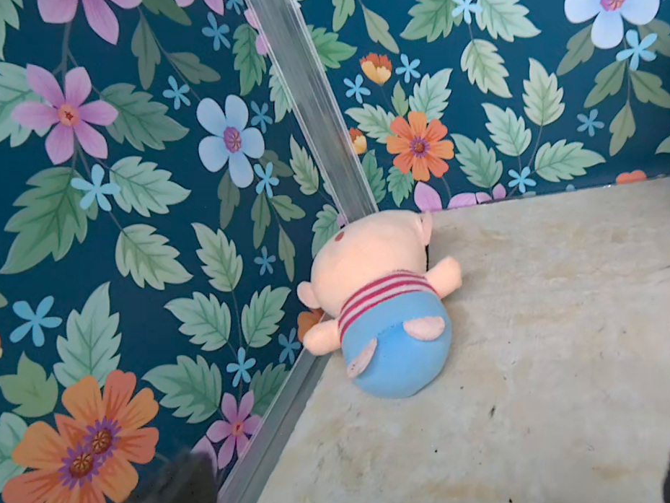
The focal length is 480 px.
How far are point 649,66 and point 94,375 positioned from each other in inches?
21.63

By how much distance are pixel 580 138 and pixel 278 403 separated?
0.403 m

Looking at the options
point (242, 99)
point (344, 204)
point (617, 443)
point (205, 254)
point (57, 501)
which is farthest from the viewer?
point (344, 204)

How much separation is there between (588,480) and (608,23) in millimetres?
394

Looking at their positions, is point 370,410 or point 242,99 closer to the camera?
point 370,410

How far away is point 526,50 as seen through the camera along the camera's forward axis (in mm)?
477

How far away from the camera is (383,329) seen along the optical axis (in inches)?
14.30

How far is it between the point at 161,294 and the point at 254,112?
0.686 ft

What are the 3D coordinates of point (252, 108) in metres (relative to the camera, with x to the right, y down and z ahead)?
(-0.085, -0.149, 0.555)

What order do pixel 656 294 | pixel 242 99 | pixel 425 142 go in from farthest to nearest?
pixel 425 142 → pixel 242 99 → pixel 656 294

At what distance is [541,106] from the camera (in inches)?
19.73

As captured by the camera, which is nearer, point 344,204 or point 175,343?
point 175,343

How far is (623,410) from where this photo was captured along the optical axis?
11.34 inches

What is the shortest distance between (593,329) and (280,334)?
333 mm

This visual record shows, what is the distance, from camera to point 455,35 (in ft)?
1.658

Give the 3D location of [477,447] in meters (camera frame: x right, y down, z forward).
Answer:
(0.097, 0.123, 0.325)

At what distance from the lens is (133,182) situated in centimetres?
43.9

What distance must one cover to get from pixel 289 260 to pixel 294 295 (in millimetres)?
38

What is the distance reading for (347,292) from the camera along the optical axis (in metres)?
0.407

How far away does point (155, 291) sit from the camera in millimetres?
449

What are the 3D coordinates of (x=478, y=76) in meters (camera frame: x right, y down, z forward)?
(0.162, -0.187, 0.519)

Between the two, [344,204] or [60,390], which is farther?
[344,204]

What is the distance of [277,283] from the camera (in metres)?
0.566
